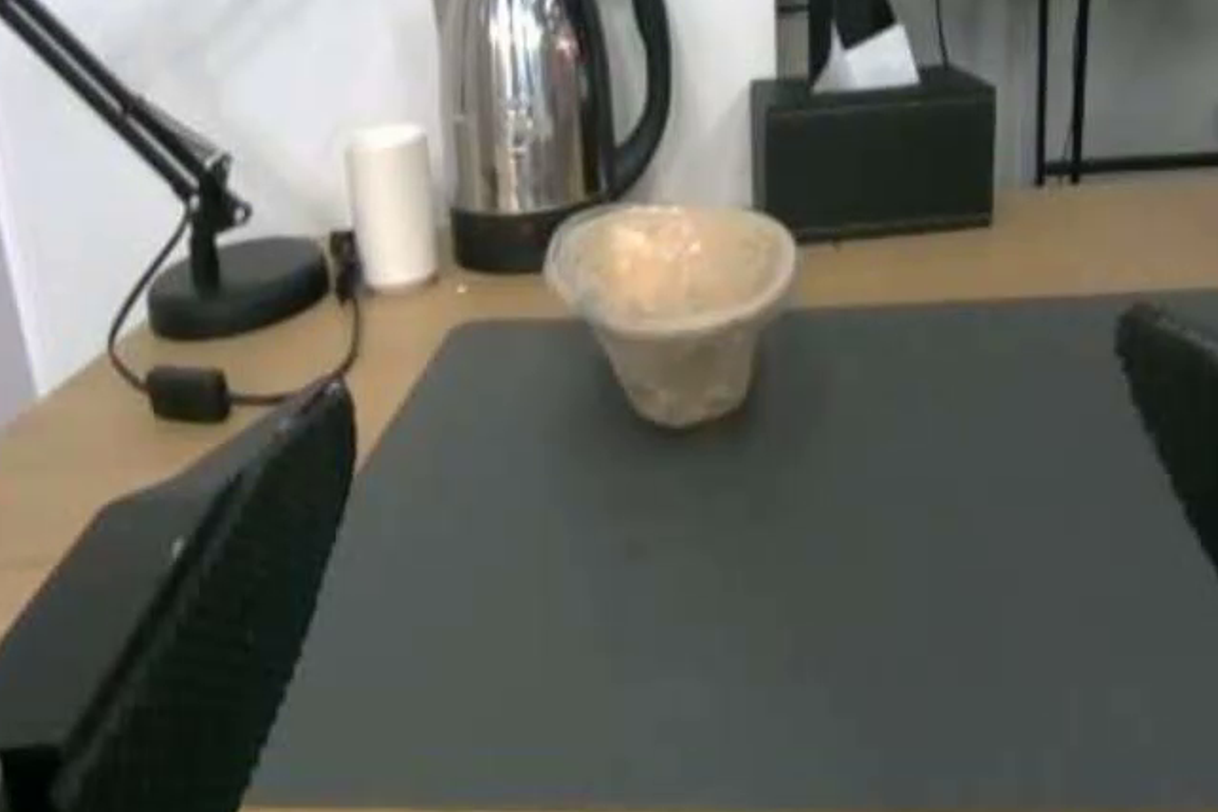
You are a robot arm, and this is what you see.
Question: Looking at the cup at <386, 156>, how wide is it?
[A] 34 mm
[B] 69 mm
[C] 284 mm
[D] 140 mm
Answer: B

Question: For this image, determine the depth of the cup at <386, 156>.
[A] 736 mm
[B] 1233 mm
[C] 2066 mm
[D] 3461 mm
Answer: A

